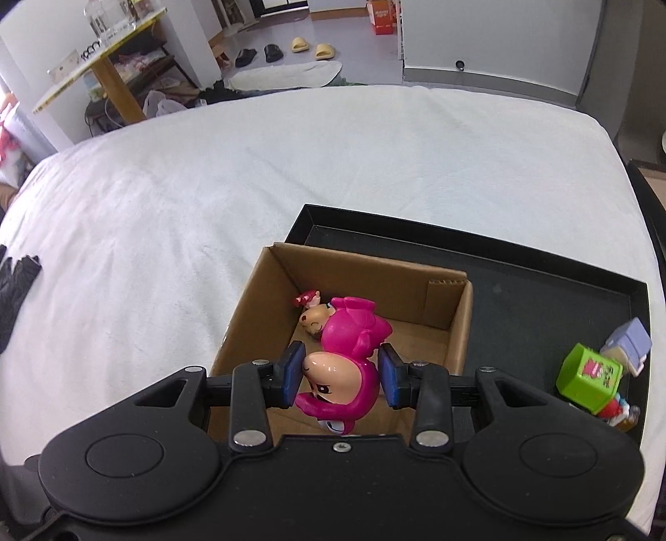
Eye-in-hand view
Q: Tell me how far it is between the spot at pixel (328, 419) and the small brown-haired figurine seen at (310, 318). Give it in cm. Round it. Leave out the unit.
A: 13
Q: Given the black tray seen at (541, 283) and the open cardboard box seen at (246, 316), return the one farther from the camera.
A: black tray
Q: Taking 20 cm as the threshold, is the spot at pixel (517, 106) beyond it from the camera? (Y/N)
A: Y
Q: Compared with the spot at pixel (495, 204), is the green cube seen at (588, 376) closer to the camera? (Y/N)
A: Y
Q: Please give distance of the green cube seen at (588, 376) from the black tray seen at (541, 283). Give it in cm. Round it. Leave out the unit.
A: 11
